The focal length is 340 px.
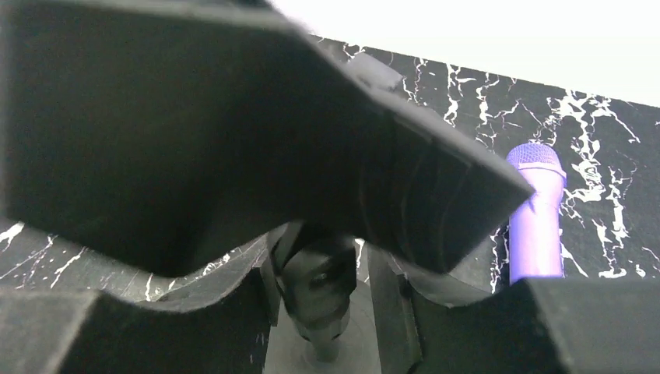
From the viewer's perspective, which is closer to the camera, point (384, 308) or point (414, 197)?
point (414, 197)

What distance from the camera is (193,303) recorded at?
0.196ft

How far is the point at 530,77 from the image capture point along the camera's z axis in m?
0.398

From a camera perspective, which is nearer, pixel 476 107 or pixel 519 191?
pixel 519 191

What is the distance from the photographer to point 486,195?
0.204 ft

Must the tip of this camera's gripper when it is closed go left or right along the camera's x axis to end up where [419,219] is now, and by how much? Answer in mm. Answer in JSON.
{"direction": "right", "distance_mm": 19}

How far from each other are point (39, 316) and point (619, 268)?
360mm

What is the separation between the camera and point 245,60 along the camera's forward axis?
4.5cm

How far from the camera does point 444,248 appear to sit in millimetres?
69

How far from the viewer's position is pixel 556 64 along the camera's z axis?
378 millimetres

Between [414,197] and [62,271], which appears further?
[62,271]

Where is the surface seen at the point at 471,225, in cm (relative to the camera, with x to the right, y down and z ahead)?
(2.8, 0.7, 6.6)

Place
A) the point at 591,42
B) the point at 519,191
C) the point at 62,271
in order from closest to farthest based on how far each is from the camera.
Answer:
the point at 519,191, the point at 62,271, the point at 591,42

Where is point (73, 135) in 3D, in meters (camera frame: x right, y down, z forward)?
(-0.036, -0.008, 0.047)

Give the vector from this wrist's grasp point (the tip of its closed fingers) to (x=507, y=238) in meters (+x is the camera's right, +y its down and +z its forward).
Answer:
(0.153, 0.021, 0.137)

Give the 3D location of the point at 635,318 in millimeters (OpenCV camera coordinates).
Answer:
(29, 12, 32)

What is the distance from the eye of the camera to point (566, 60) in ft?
1.216

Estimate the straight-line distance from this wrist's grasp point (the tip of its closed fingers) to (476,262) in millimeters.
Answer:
180

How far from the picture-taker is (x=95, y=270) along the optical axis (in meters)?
0.272

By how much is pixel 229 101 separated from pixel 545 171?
11.38 inches

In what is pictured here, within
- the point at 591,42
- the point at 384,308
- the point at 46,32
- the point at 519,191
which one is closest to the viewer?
the point at 46,32

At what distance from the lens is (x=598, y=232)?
0.290 m

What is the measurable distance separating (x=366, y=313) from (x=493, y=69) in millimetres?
334

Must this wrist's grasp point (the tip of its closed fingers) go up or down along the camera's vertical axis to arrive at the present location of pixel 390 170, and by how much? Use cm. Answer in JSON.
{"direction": "up", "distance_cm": 2.2}

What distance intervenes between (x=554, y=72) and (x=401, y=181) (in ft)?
1.413

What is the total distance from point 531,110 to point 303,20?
0.299 m

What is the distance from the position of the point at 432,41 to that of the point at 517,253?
0.273 metres
